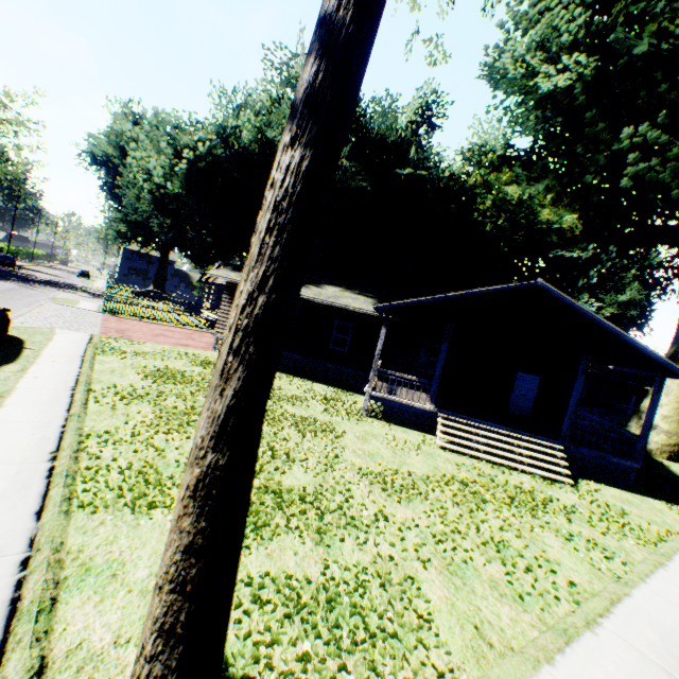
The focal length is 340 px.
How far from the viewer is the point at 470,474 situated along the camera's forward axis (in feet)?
33.5

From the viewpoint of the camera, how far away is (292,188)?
2.43m

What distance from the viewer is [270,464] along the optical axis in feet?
25.6

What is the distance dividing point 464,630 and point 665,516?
35.5 feet

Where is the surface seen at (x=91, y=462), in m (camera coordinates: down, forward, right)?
(2.24, 6.21, -4.53)

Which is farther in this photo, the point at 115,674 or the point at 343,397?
the point at 343,397

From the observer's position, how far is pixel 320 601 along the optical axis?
4383 mm

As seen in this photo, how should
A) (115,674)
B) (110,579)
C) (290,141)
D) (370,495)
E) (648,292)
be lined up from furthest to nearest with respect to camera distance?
(648,292)
(370,495)
(110,579)
(115,674)
(290,141)

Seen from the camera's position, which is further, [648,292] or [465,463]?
[648,292]

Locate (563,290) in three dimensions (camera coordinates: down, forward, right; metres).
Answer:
(-4.22, 29.06, 19.21)

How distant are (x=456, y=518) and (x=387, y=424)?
625cm

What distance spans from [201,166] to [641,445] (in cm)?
2567

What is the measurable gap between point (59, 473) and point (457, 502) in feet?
25.9

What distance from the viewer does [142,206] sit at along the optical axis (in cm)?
2655

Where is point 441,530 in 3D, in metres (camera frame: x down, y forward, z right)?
(3.73, 6.62, 2.00)

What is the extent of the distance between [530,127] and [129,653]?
3033cm

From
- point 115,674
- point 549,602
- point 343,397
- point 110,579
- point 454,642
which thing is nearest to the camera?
point 115,674

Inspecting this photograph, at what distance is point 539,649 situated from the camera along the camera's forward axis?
431cm

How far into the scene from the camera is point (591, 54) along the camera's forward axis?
67.0 feet

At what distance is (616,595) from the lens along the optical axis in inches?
229

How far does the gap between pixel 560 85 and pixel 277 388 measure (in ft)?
83.9

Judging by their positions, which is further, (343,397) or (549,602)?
(343,397)

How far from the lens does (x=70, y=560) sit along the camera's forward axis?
13.4ft
